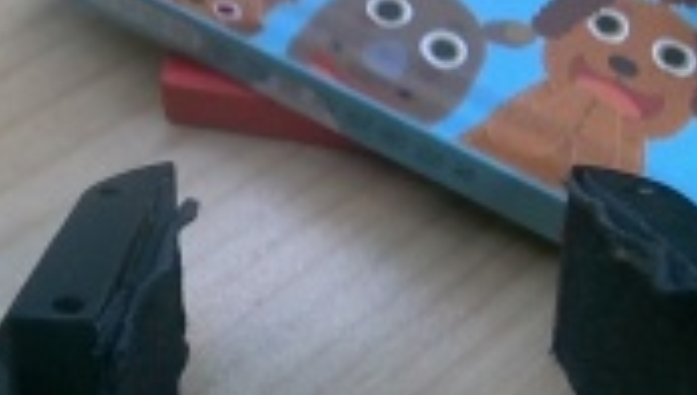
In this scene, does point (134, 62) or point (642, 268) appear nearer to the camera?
point (642, 268)

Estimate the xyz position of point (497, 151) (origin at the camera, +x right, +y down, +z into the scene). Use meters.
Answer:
(0.019, -0.006, 0.115)

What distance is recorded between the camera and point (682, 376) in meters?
0.075

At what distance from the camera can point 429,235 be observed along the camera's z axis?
13.1cm

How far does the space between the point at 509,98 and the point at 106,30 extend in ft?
0.218

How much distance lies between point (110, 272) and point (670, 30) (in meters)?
0.090

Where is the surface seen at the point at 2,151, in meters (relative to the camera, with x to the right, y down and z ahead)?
(-0.052, -0.007, 0.129)

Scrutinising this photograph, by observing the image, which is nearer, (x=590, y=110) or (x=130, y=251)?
(x=130, y=251)

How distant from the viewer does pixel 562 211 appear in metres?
0.114

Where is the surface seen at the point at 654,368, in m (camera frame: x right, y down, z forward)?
(0.027, 0.015, 0.079)

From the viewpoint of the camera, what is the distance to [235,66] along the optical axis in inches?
4.82

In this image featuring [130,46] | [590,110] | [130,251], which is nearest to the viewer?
[130,251]

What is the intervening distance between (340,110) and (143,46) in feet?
0.134

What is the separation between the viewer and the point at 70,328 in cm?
6.7

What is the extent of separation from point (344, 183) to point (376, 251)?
1.2 cm

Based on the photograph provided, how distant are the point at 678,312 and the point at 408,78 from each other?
0.054 m

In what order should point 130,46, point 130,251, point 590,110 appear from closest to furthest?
point 130,251 → point 590,110 → point 130,46

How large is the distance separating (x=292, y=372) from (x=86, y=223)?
4.4 centimetres

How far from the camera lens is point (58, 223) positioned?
124 millimetres

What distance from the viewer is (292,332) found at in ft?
0.398

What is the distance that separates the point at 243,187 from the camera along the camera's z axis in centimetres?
13.1

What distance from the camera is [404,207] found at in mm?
132
